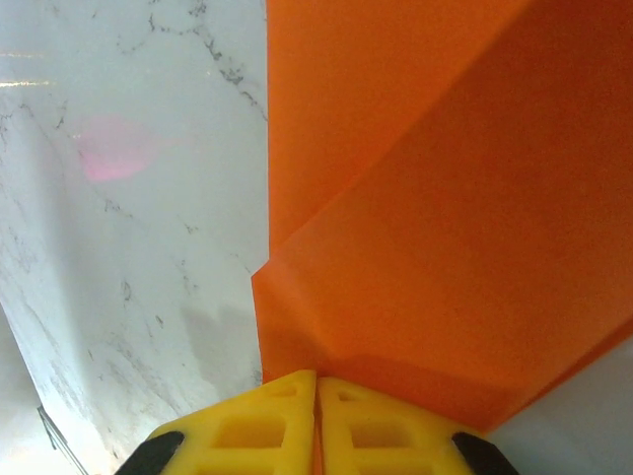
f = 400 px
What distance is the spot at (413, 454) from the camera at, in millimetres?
approximately 59 millimetres
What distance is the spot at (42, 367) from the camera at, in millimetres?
approximately 436 millimetres
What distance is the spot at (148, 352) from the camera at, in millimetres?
approximately 171 millimetres
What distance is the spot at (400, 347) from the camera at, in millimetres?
approximately 71 millimetres
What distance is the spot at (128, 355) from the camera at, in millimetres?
approximately 194 millimetres
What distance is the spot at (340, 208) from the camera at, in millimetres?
approximately 70 millimetres
